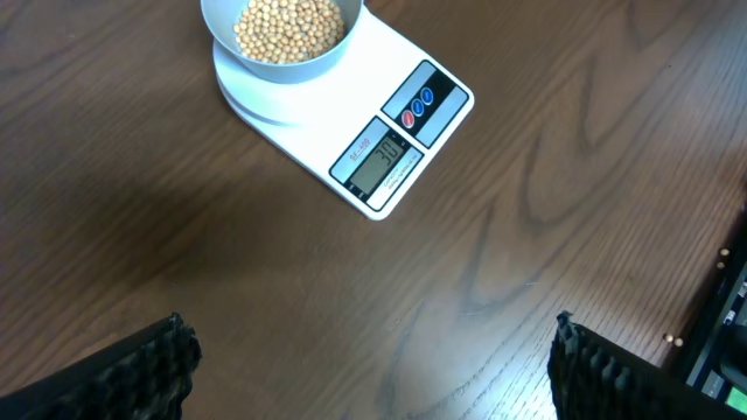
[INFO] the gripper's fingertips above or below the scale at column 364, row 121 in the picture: Below.
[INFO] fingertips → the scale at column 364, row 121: 260 mm.
